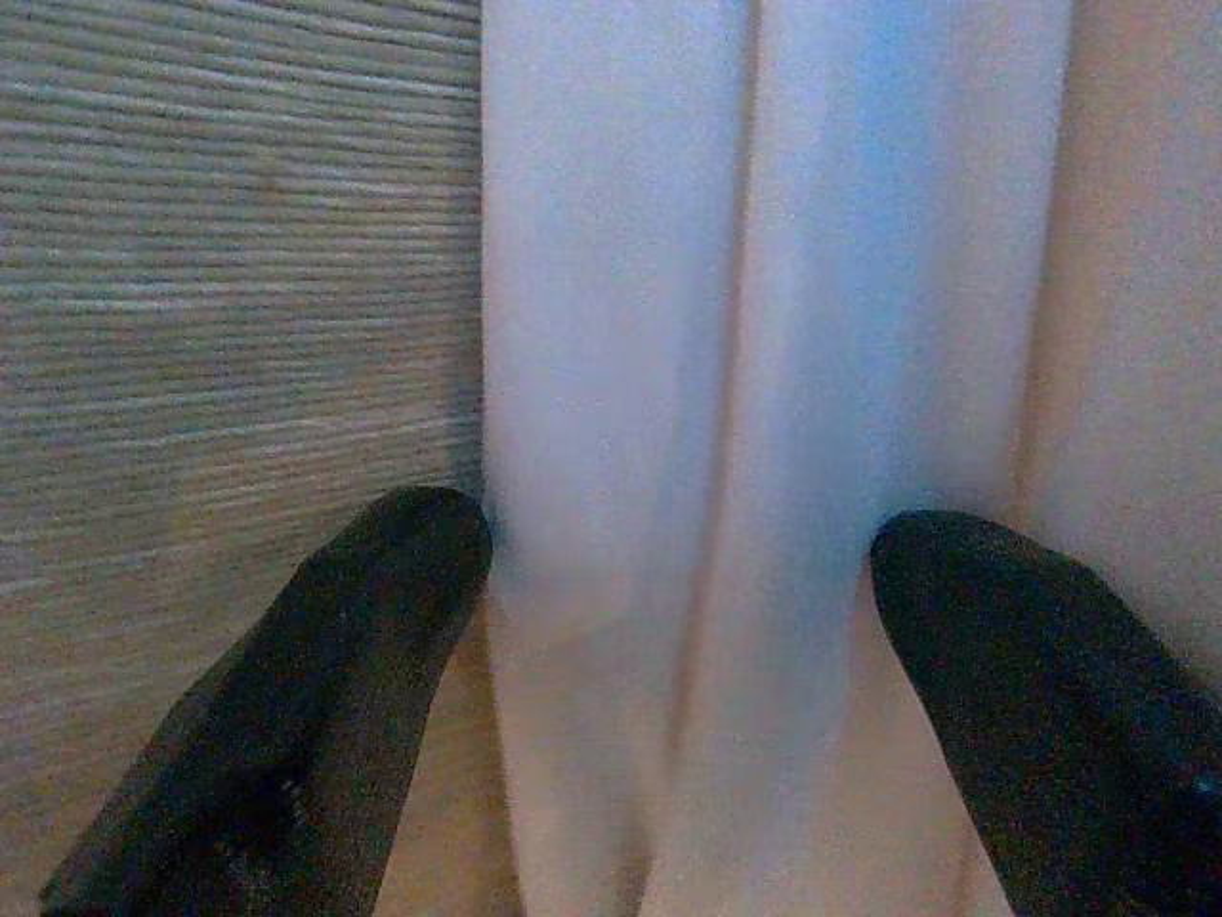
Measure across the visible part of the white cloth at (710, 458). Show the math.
Physical size ~ 6.6 cm
Edges: (485, 458), (1012, 458)
Size in the image = 1012 - 485 = 527 px
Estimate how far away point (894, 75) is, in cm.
8.1
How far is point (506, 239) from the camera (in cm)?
8.8
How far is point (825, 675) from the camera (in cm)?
10.1
